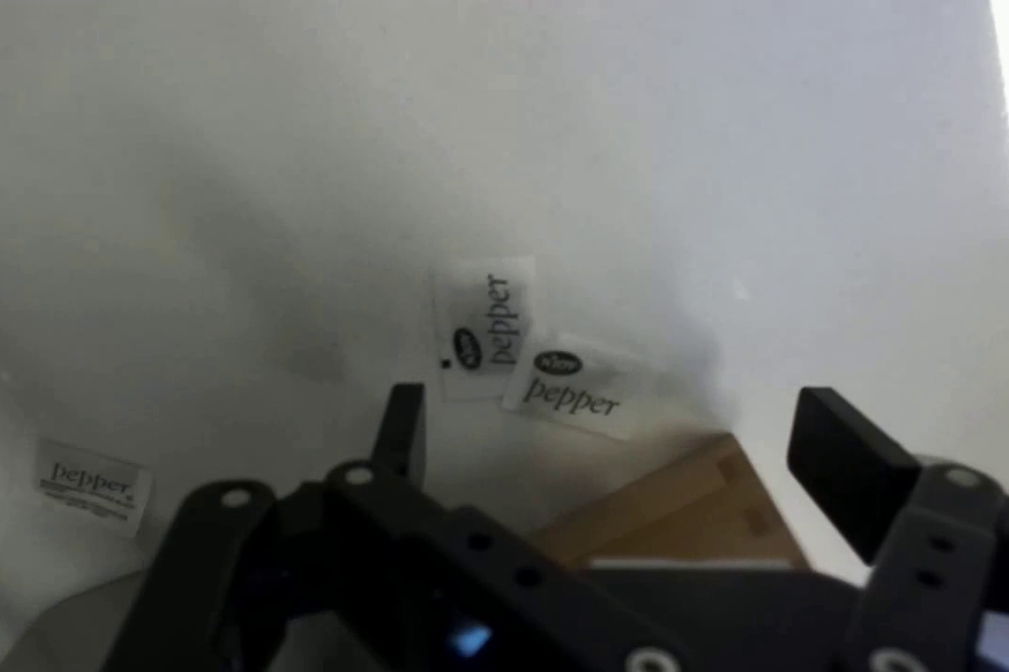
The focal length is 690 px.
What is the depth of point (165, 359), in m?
0.186
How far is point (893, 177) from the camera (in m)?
0.159
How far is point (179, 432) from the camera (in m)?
0.196
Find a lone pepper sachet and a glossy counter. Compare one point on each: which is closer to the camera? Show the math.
Lone pepper sachet: at (94, 488), depth ≈ 20.6 cm
Glossy counter: at (716, 139), depth ≈ 15.7 cm
Comparison: 15.7 < 20.6
Closer: glossy counter
